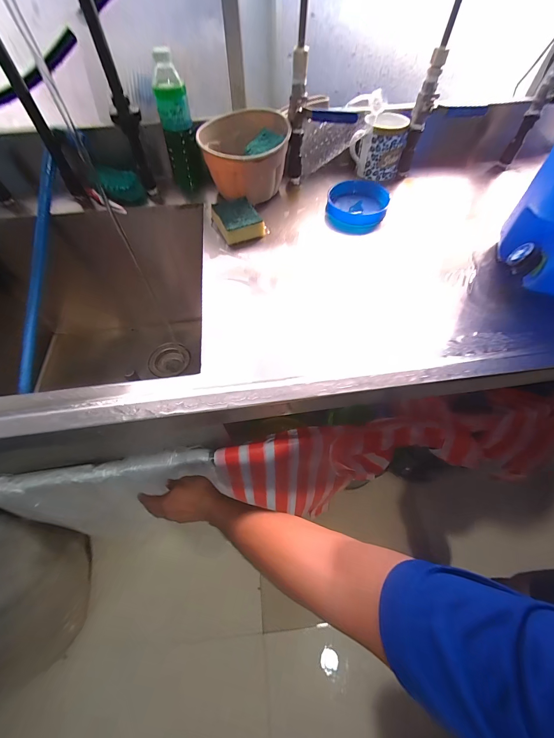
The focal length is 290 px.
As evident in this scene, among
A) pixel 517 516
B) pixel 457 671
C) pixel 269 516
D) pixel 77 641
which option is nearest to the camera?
pixel 457 671

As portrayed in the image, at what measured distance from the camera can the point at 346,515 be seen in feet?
4.57

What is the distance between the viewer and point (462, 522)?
4.135 ft

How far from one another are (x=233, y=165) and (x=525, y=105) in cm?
73.9

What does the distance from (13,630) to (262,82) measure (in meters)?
1.39

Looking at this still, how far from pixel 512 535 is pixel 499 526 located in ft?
0.17

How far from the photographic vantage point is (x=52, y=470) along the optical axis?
24.93 inches

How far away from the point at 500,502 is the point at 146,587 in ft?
4.80

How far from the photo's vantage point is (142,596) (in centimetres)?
108.0

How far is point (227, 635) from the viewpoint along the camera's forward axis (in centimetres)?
107.4

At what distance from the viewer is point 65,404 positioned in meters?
0.37

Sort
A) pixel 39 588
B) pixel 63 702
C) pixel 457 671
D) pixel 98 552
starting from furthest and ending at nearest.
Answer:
pixel 98 552 → pixel 63 702 → pixel 39 588 → pixel 457 671

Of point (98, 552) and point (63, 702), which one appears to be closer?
point (63, 702)

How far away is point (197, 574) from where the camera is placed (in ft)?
3.85

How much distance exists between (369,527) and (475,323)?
122.4 cm

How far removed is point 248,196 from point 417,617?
67.2cm

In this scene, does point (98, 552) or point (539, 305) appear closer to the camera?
point (539, 305)

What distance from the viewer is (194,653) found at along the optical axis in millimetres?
1026

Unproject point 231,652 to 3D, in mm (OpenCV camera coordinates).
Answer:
(-163, 1011, 1047)

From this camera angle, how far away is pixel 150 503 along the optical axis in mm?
521

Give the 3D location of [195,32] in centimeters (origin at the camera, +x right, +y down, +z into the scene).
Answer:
(-15.9, -65.5, 57.1)

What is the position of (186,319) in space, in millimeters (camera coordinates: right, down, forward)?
(-285, -158, 930)

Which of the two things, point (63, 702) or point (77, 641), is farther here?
point (77, 641)
